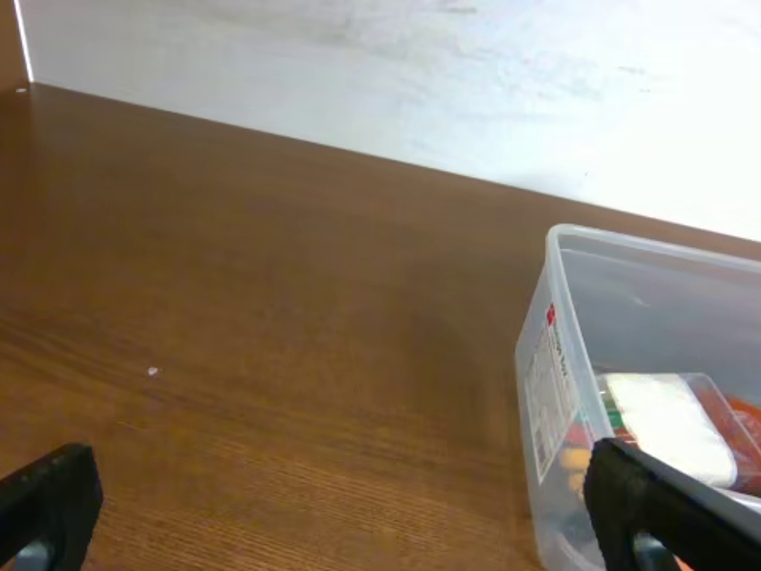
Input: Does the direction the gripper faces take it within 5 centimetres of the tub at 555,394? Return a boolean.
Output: False
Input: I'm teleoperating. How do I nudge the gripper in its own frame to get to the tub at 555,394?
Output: Right by 9.4 centimetres; down by 7.3 centimetres; forward by 11.6 centimetres
